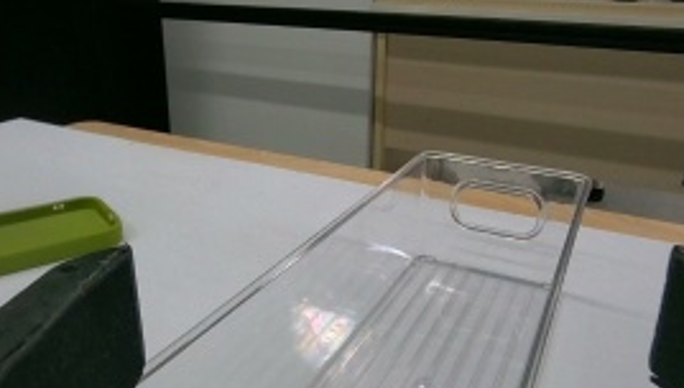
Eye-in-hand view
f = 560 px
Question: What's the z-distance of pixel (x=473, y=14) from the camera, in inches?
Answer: roughly 53.9 inches

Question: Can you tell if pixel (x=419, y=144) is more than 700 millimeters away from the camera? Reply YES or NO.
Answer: YES

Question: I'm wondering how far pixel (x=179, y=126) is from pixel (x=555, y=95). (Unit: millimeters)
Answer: roughly 1219 millimeters

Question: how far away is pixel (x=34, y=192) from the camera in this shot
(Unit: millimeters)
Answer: roughly 471 millimeters

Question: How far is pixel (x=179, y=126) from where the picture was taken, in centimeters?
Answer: roughly 193.8 centimeters

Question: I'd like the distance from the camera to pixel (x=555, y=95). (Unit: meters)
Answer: roughly 1.384 meters

